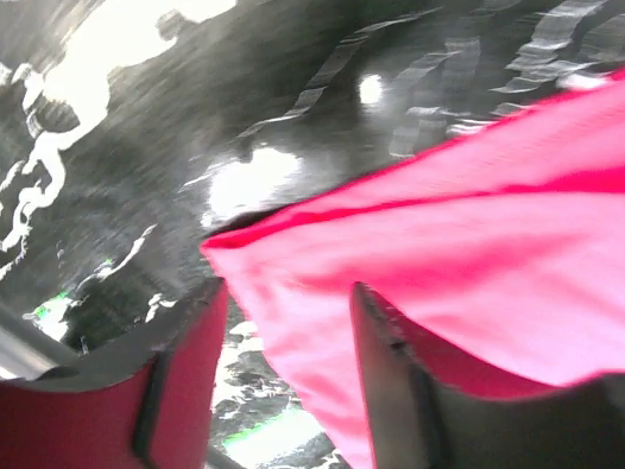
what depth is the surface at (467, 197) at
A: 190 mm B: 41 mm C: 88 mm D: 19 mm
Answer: A: 190 mm
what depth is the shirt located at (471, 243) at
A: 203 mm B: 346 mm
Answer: A: 203 mm
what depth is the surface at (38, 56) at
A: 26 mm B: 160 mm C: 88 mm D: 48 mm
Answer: B: 160 mm
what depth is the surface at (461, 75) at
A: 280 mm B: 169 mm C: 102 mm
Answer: B: 169 mm
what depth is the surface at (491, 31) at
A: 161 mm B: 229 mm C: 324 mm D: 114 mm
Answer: A: 161 mm
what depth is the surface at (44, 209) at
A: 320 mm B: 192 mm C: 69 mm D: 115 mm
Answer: B: 192 mm
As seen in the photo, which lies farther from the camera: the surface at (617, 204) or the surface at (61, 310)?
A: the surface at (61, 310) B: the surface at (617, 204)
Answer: A: the surface at (61, 310)
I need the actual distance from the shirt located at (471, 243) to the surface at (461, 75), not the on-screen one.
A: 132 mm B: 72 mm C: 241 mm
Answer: B: 72 mm
